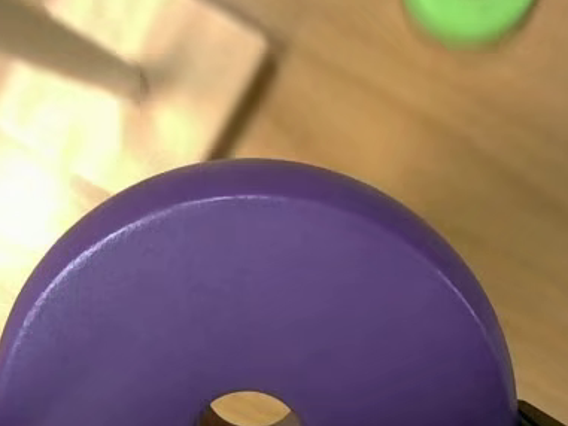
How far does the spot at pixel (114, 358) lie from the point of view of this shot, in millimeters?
Roughly 76 mm
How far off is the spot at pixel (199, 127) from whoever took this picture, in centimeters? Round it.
Roughly 23 cm
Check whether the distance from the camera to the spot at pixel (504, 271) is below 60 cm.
Yes
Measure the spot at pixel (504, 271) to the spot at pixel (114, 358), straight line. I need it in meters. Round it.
Roughly 0.22 m
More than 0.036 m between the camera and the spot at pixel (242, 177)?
Yes
